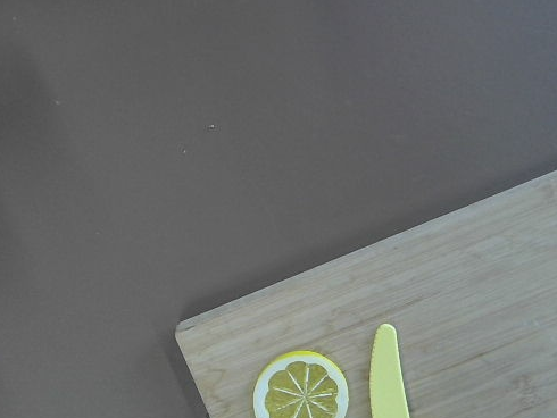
What's the camera depth reading for the spot at pixel (417, 314)? Use a full sentence.
The spot at pixel (417, 314) lies at roughly 32.0 centimeters from the camera.

how far the spot at pixel (107, 256) from the spot at pixel (350, 273)
Use a full sentence.
The spot at pixel (350, 273) lies at a distance from the spot at pixel (107, 256) of about 14.7 centimeters.

the depth at the spot at pixel (530, 91)? Use a full sentence.
The distance from the camera to the spot at pixel (530, 91) is 33.0 centimeters.

Is the spot at pixel (115, 135) less than 20 centimeters from the camera? Reply YES or NO.
NO.

What's the range from the camera to the spot at pixel (451, 339)? Use a full sentence.
Seen from the camera, the spot at pixel (451, 339) lies at a depth of 32.3 centimeters.

Camera-to-spot at pixel (350, 273) range? Use a full sentence.
Measured from the camera, the spot at pixel (350, 273) is 31.5 centimeters away.

What's the range from the camera to the spot at pixel (107, 256)? Use a full sentence.
The z-distance from the camera to the spot at pixel (107, 256) is 31.8 centimeters.

how far apart the spot at pixel (417, 314) and the spot at pixel (115, 135)
Use a full sentence.
The estimated distance from the spot at pixel (115, 135) to the spot at pixel (417, 314) is 21.0 centimeters.

